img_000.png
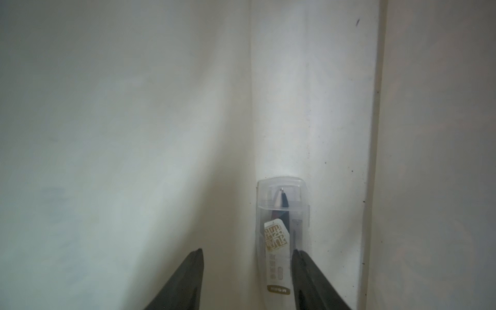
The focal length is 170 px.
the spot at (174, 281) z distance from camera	69 millimeters
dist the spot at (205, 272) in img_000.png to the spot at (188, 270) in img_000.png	84 millimeters
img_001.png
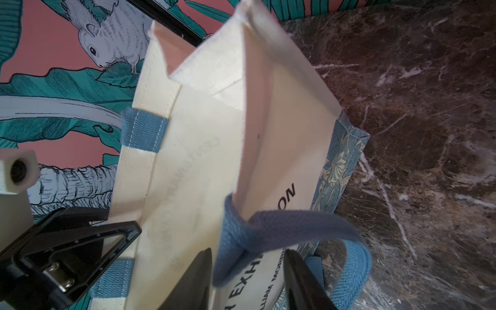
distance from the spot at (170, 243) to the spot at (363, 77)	334 millimeters
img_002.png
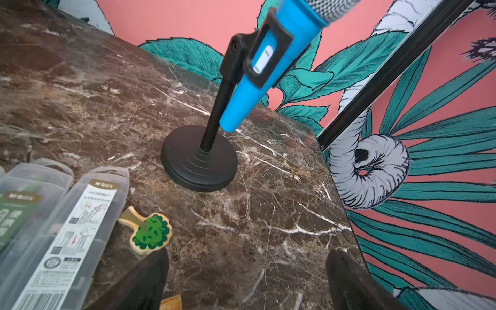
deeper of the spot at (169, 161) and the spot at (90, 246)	the spot at (169, 161)
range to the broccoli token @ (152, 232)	175 millimeters
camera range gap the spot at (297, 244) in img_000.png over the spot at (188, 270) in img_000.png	128 millimeters
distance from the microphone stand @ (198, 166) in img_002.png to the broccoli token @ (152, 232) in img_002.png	89 millimeters
